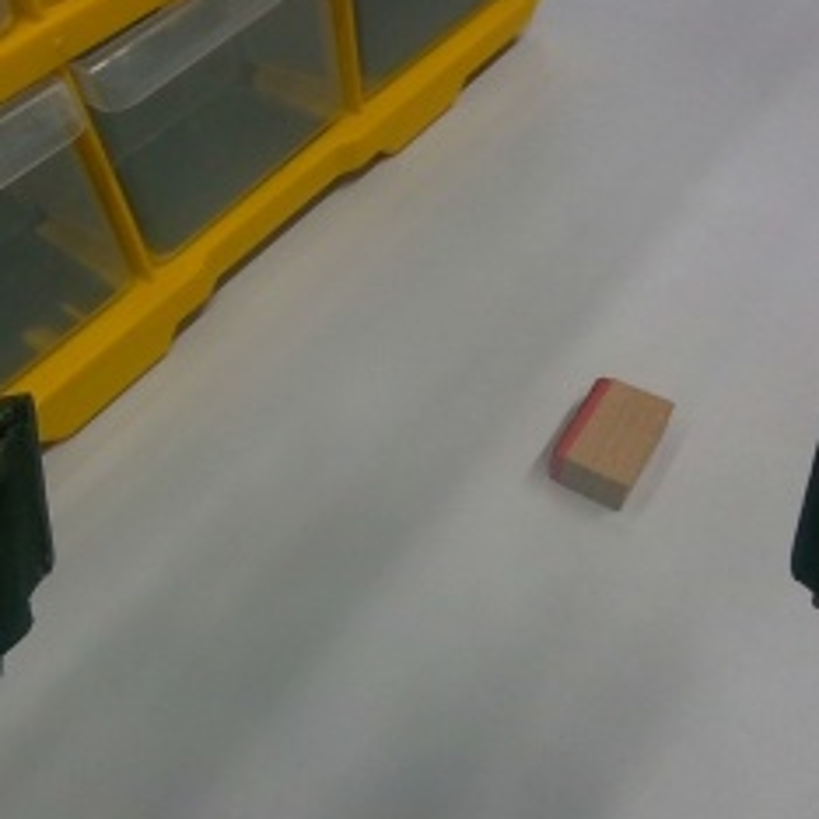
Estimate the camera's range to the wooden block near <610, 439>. The depth is 0.228 m.
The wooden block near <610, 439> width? That'd be about 0.026 m.
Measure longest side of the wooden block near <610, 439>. 0.037 m end to end.
